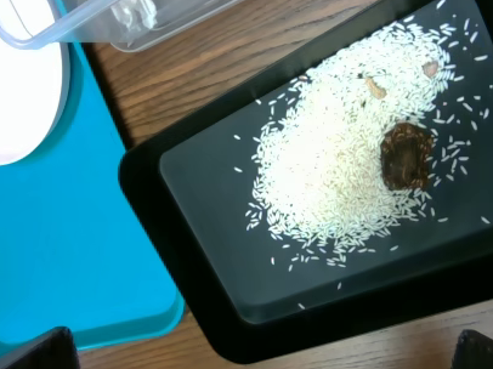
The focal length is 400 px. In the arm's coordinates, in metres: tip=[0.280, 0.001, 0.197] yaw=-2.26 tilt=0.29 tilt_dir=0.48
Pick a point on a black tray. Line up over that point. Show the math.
Black tray: pixel (464, 261)
Where the gripper would land: (338, 170)
Gap right in the image ≈ 0.091 m
Gap up in the image ≈ -0.059 m
Image right, in the arm's axes = (cos(yaw), sin(yaw)) = (cos(-2.26), sin(-2.26)) = (-0.636, -0.772)
Image up, in the arm's axes = (-sin(yaw), cos(yaw)) = (0.772, -0.636)
Move = gap right * image right + gap up * image up = 0.091 * (-0.636, -0.772) + (-0.059) * (0.772, -0.636) = (-0.103, -0.033) m
Target = tip + move = (0.280, 0.001) + (-0.103, -0.033) = (0.177, -0.032) m
Length of the move = sqrt((-0.103)^2 + (-0.033)^2) = 0.108 m
Lined up already (within 0.02 m)? 0.108 >= 0.02, so no
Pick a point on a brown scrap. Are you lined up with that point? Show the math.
Brown scrap: pixel (407, 145)
Where the gripper would land: (338, 170)
Gap right in the image ≈ 0.042 m
Gap up in the image ≈ 0.021 m
Image right, in the arm's axes = (cos(yaw), sin(yaw)) = (cos(-2.26), sin(-2.26)) = (-0.636, -0.772)
Image up, in the arm's axes = (-sin(yaw), cos(yaw)) = (0.772, -0.636)
Move = gap right * image right + gap up * image up = 0.042 * (-0.636, -0.772) + 0.021 * (0.772, -0.636) = (-0.011, -0.046) m
Target = tip + move = (0.280, 0.001) + (-0.011, -0.046) = (0.269, -0.045) m
Length of the move = sqrt((-0.011)^2 + (-0.046)^2) = 0.047 m
Lined up (within 0.02 m)? 0.047 >= 0.02, so no
